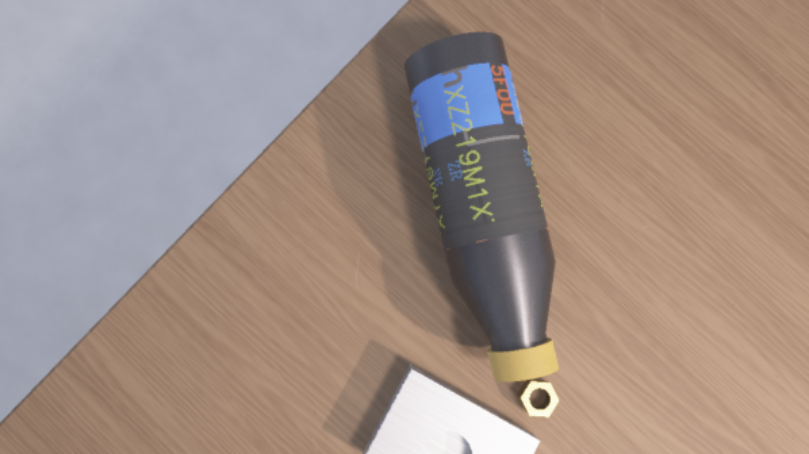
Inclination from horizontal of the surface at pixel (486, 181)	8°
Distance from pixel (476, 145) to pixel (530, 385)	12 cm
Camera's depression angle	84°
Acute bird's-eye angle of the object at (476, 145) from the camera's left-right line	78°
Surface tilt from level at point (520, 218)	18°
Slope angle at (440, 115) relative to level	41°
